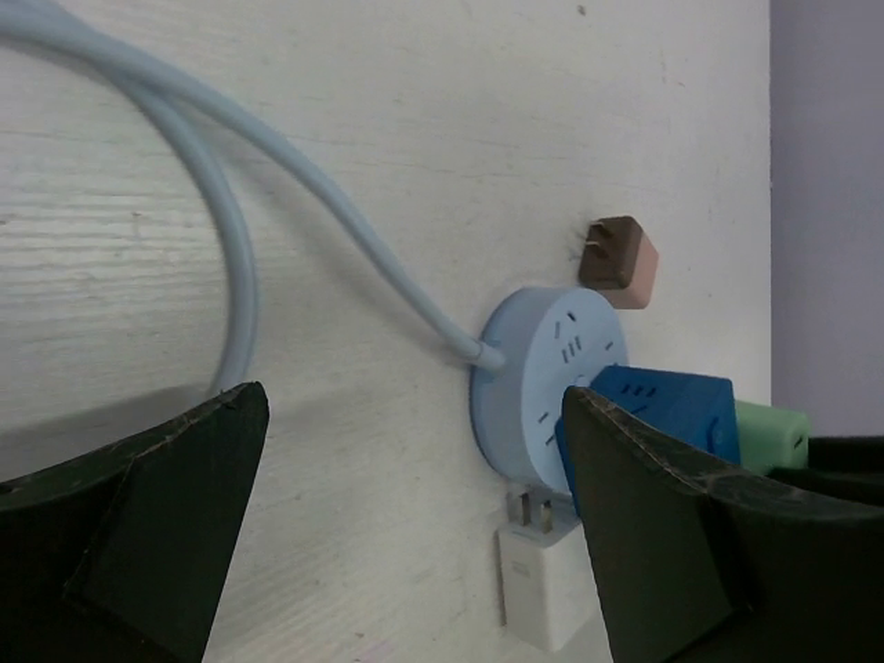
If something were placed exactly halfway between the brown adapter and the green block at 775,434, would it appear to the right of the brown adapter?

yes

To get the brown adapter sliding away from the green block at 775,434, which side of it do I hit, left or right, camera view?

right

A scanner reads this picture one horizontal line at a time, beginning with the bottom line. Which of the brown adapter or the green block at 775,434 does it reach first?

the green block

